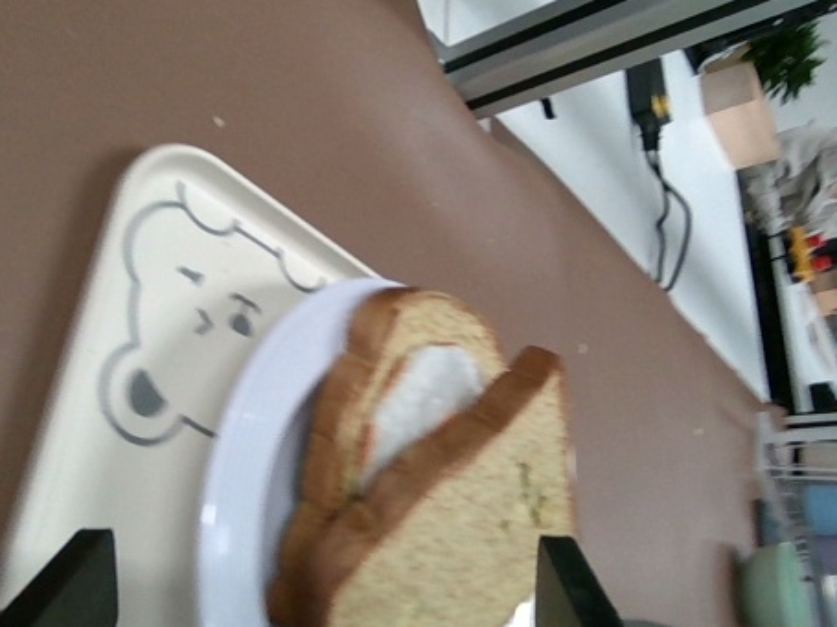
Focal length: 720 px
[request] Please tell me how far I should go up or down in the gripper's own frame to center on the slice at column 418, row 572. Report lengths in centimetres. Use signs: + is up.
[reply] -4.5
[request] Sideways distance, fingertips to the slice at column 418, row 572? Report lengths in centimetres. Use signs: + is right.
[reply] 2.7
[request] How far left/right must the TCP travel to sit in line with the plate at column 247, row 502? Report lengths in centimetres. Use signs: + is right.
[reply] -3.2
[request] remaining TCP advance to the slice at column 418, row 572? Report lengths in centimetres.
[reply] 9.4
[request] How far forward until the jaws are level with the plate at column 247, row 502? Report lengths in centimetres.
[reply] 7.1
